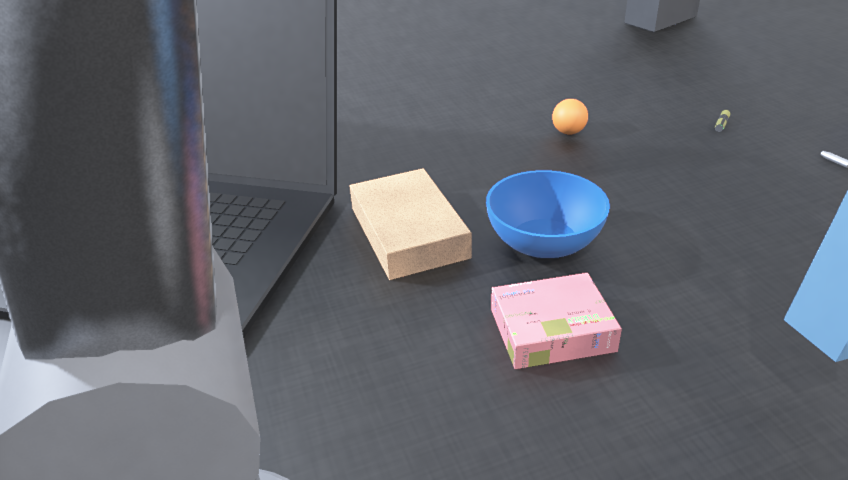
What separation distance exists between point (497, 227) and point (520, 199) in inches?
3.05

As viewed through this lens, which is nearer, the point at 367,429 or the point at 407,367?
the point at 367,429

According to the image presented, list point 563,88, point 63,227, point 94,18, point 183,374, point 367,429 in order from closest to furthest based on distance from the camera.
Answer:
point 94,18 → point 63,227 → point 183,374 → point 367,429 → point 563,88

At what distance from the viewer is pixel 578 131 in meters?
0.818

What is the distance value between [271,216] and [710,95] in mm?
607

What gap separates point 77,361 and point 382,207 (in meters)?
0.445

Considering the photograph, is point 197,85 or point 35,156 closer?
point 35,156

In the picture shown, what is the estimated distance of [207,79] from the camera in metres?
0.721

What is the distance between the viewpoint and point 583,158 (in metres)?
0.781

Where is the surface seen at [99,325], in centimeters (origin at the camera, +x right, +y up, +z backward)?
(-10.8, -2.8, -22.3)

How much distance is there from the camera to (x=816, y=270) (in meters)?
0.437

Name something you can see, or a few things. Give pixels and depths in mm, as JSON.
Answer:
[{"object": "box", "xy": [410, 223], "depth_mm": 636}]

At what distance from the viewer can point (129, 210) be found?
8.09 inches

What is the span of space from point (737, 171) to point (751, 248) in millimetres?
145

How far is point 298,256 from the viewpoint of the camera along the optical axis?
2.134 feet

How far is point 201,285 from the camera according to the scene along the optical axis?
24.8 centimetres

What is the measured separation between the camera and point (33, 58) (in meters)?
0.173

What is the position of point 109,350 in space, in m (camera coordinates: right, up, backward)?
(-0.108, -0.038, -0.230)
